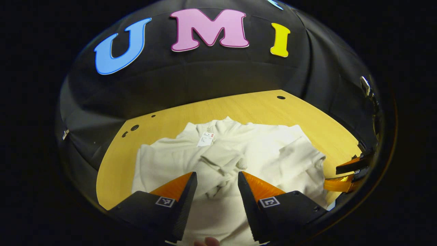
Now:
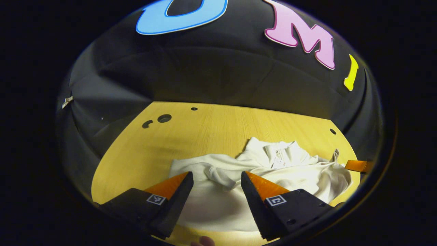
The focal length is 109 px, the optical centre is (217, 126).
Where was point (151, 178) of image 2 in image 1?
[129, 162]
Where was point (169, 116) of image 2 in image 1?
[137, 125]
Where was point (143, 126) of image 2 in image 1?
[122, 136]
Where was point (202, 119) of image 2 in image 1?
[159, 120]
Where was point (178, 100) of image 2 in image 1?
[142, 114]
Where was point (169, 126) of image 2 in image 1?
[138, 132]
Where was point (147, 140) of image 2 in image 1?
[126, 144]
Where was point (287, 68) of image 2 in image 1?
[202, 64]
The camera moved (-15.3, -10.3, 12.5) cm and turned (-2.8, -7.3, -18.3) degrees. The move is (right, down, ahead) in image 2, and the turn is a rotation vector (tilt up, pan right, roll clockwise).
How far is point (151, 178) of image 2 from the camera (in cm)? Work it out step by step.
Match in image 1: (129, 162)
Lens distortion: too large to triangulate
Depth ≈ 19.0 cm
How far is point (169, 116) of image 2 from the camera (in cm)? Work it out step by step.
Match in image 1: (137, 125)
Lens distortion: too large to triangulate
Depth ≈ 39.4 cm
